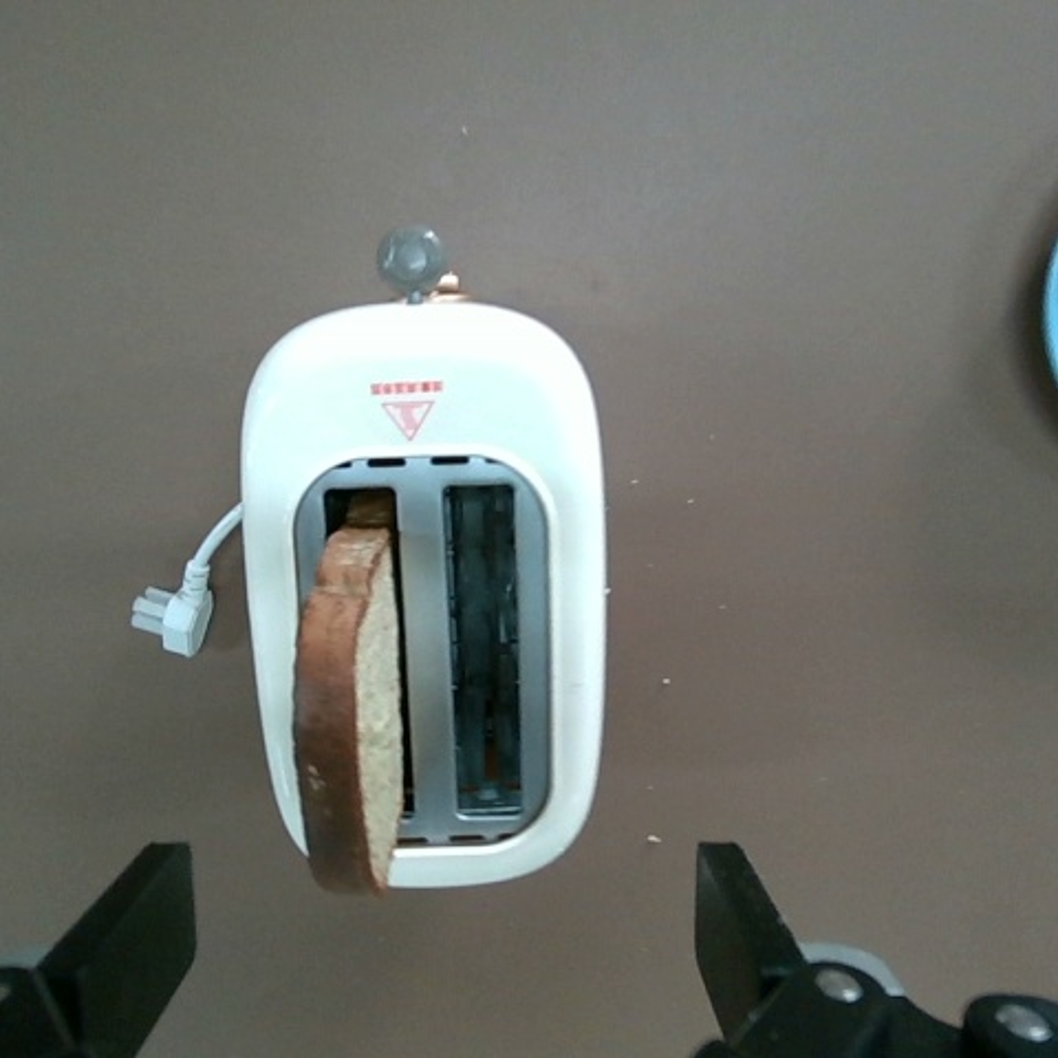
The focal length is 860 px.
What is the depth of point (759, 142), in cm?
42.4
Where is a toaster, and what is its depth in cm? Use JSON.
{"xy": [428, 422], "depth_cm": 29.0}
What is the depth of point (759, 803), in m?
0.506
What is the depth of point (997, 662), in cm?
48.8
